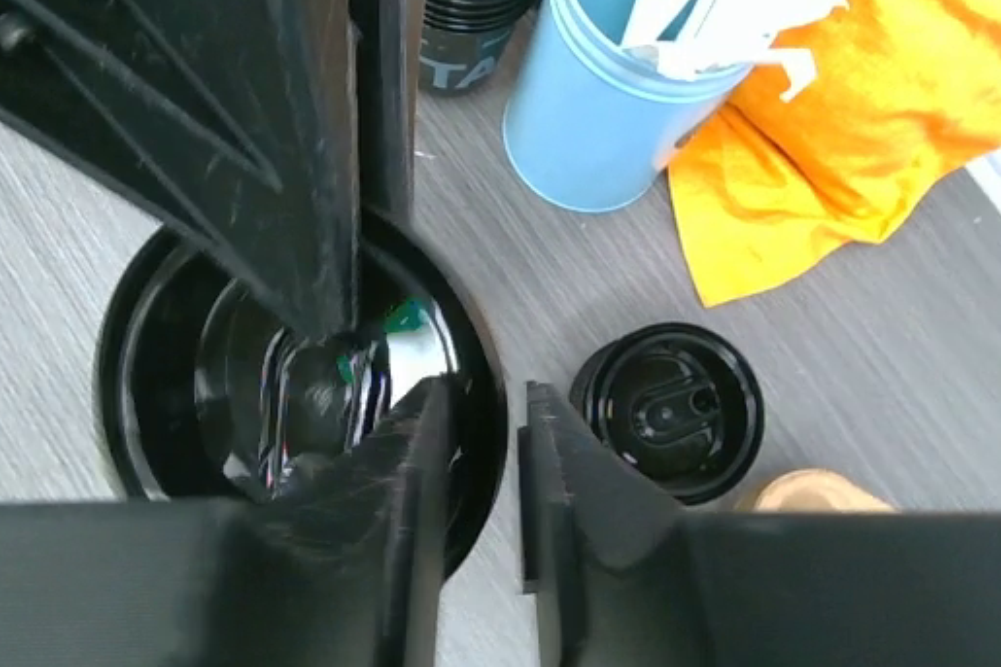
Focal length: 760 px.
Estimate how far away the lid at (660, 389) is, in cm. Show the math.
Real size ≈ 9.2 cm
Endpoints: (603, 348), (753, 457)
Apparent size = √((753 - 603)² + (457 - 348)²) = 185 px
Distance = focal length · real size / apparent size = 760 · 9.2 / 185 = 37.8 cm
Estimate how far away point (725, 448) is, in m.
0.375
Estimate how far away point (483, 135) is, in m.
0.476
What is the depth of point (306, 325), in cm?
14.6
